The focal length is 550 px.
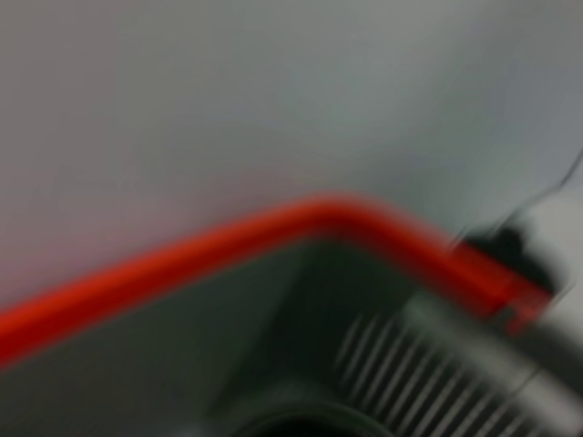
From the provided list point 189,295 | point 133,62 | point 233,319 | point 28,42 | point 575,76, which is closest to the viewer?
point 28,42

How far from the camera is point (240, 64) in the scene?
238 mm

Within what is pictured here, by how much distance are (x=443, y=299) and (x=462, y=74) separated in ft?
0.53

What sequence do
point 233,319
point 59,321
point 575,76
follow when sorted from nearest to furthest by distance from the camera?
point 59,321, point 233,319, point 575,76

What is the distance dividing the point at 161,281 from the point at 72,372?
0.197ft

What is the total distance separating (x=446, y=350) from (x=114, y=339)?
0.19 meters

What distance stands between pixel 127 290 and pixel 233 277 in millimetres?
64

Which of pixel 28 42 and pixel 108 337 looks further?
pixel 108 337

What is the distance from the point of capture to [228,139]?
26.0 centimetres

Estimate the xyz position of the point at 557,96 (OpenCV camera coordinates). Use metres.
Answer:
(0.259, -0.121, 0.532)

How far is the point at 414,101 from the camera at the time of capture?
1.164 feet

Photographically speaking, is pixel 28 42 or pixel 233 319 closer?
pixel 28 42

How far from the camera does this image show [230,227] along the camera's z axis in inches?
11.57

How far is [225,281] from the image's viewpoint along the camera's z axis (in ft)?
0.99

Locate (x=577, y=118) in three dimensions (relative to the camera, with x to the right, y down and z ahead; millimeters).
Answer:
(325, -116, 622)

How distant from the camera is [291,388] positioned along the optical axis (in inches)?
16.61

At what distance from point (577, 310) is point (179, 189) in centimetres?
47.0

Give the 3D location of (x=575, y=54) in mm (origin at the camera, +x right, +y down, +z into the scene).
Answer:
(257, -150, 498)

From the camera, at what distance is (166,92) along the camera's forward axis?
0.724ft

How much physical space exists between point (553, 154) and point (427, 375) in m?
0.40

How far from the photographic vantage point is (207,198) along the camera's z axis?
0.904 ft

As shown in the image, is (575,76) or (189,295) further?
(575,76)

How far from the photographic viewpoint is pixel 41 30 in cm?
17.5
